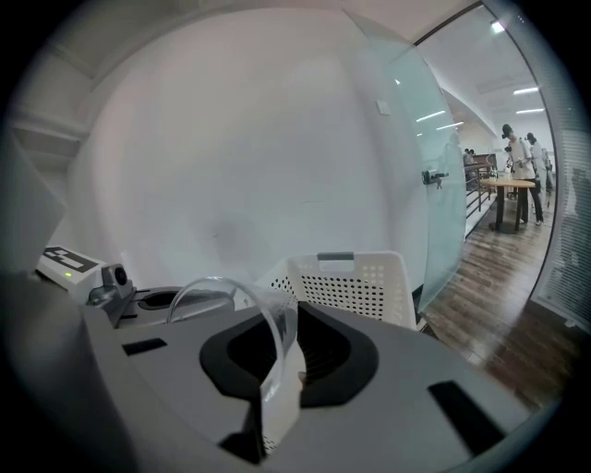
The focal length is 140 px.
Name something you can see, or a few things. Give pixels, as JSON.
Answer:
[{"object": "clear plastic cup", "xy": [279, 364]}]

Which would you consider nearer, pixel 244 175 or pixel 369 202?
pixel 244 175

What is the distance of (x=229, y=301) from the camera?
0.124 meters

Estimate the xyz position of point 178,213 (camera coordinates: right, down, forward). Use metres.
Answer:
(-0.522, -0.094, 0.509)

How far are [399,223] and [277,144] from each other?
0.785 m

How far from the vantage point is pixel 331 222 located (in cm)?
64.7

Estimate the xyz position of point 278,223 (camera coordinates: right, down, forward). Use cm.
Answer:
(-7.8, -5.2, 60.3)

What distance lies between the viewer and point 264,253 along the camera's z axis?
2.034 feet

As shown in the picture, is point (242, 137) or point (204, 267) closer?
point (242, 137)

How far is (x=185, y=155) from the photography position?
461 mm

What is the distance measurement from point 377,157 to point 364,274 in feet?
2.185

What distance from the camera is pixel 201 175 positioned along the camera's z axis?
19.61 inches

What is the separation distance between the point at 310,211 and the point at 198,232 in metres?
0.514

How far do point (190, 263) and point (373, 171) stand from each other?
39.86 inches

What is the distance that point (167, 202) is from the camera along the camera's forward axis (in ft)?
1.598

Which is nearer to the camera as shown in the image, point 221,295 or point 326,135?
point 221,295

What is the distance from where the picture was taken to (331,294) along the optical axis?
12.51 inches

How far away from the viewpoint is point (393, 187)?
666mm
